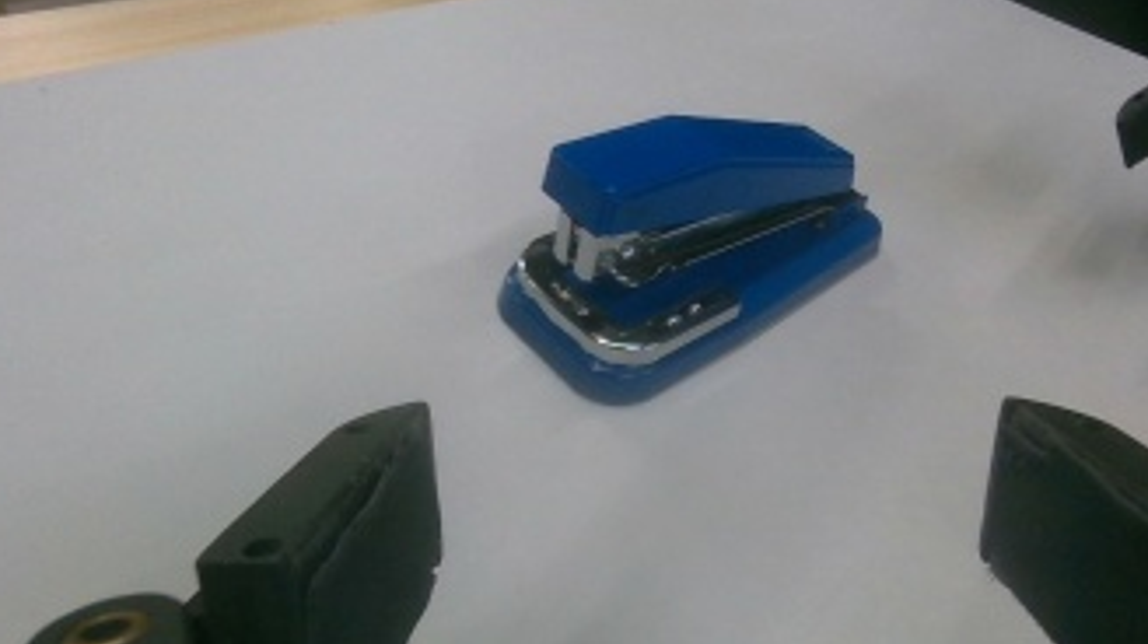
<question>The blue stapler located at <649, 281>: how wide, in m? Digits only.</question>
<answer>0.067</answer>
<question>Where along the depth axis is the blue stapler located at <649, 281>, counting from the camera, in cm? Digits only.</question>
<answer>20.1</answer>
